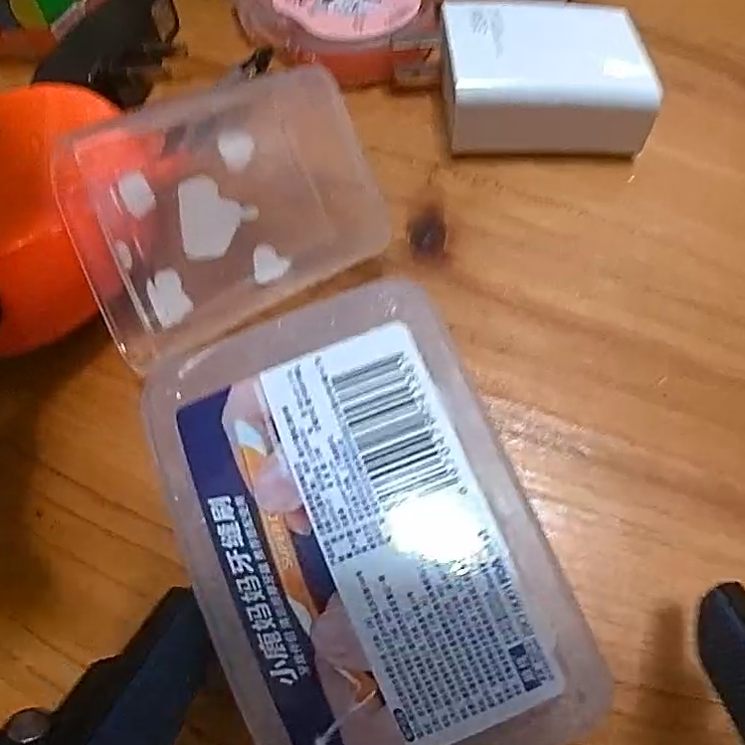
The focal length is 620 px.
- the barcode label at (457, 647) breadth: 2.7 cm.
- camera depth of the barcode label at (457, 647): 9.1 cm.
